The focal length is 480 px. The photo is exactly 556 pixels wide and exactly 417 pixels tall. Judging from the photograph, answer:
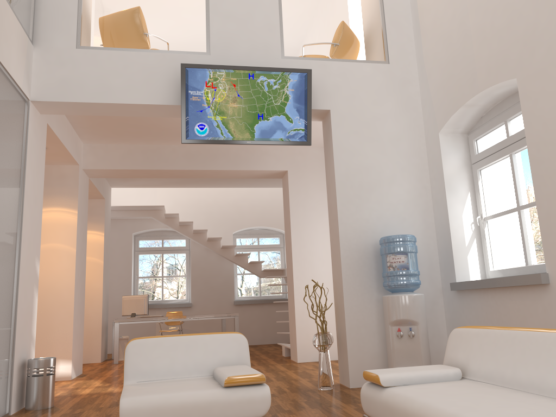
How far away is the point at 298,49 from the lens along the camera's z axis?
18.2 ft

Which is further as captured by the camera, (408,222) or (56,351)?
(56,351)

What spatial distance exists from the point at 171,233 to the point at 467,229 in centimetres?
787

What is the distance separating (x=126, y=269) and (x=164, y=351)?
7761mm

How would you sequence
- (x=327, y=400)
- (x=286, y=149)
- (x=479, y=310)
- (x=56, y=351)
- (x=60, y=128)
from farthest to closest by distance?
(x=286, y=149) > (x=56, y=351) > (x=60, y=128) > (x=479, y=310) > (x=327, y=400)

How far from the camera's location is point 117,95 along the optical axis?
5042 millimetres

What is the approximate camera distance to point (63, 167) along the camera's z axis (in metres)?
6.99

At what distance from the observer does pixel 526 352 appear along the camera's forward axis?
8.16 ft

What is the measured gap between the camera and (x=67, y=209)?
6880mm

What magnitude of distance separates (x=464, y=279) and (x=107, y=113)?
420cm

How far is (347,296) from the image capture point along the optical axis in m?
5.04

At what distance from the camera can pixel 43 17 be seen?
5.07 meters

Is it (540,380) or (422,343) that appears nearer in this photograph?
(540,380)

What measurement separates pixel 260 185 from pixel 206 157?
285cm

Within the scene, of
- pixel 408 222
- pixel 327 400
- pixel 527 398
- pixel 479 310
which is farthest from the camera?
pixel 408 222

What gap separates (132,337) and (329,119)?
740cm

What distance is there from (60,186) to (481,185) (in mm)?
5592

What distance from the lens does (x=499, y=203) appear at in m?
5.23

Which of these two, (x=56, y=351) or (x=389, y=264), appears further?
(x=56, y=351)

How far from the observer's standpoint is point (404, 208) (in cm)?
536

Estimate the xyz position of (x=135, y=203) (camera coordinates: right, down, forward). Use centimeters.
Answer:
(-330, -12, 1116)

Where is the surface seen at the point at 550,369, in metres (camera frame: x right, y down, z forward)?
(1.30, 0.77, 2.30)

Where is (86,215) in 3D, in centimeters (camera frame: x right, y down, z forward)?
(-298, 11, 751)
